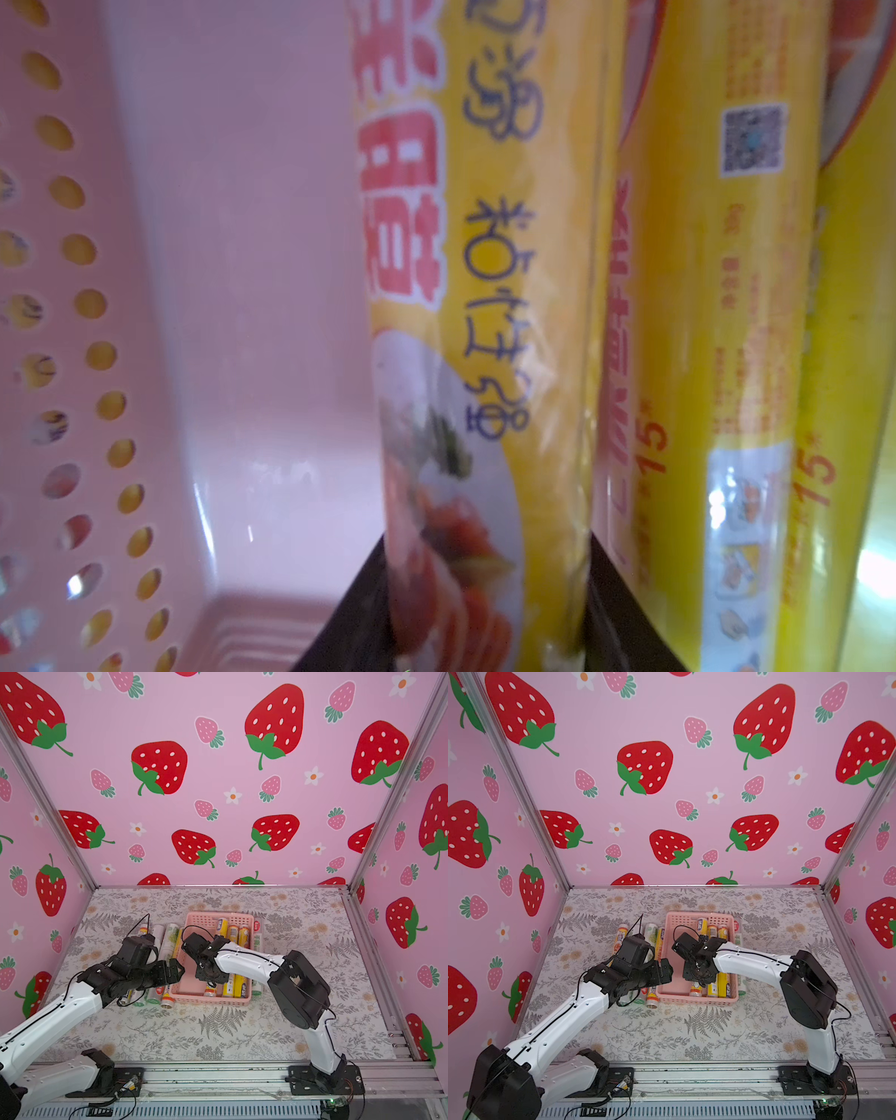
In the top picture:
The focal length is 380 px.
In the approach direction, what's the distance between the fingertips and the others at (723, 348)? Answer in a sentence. Moving straight along its axis, the tool tip reaches the level of the others at (723, 348) after 0.5cm.
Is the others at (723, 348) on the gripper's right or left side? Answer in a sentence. Relative to the gripper, the others at (723, 348) is on the right.
